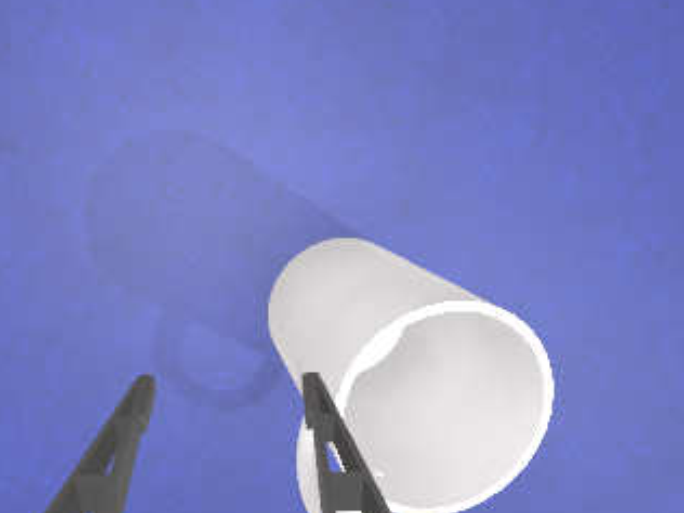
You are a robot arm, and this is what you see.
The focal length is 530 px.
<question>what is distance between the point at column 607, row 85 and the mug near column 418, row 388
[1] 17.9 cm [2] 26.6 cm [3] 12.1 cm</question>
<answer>[1] 17.9 cm</answer>
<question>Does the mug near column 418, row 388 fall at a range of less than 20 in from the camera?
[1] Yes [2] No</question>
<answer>[1] Yes</answer>
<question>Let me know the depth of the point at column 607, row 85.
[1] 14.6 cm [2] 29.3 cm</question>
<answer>[2] 29.3 cm</answer>
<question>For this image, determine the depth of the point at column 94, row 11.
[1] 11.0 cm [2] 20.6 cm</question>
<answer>[2] 20.6 cm</answer>
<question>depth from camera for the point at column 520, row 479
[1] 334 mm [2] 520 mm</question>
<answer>[1] 334 mm</answer>
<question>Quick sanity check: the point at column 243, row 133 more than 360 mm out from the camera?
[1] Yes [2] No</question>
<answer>[2] No</answer>
